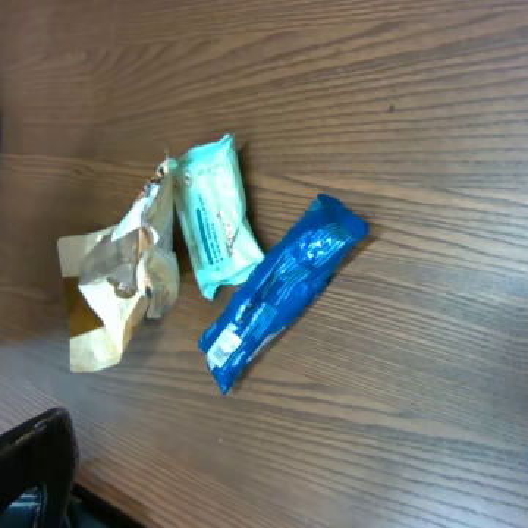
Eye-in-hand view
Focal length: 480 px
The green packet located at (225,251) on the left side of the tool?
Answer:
yes
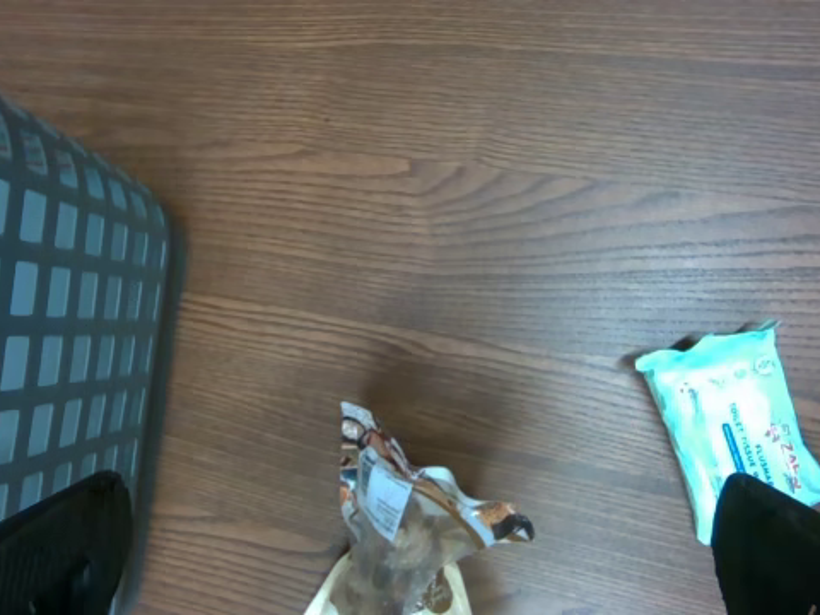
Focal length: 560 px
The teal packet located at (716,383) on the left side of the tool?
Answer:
no
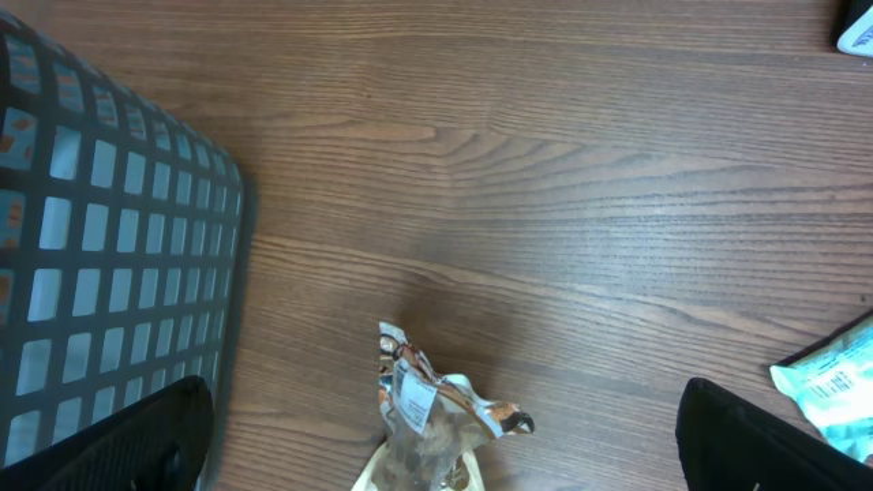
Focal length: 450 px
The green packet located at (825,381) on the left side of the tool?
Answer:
no
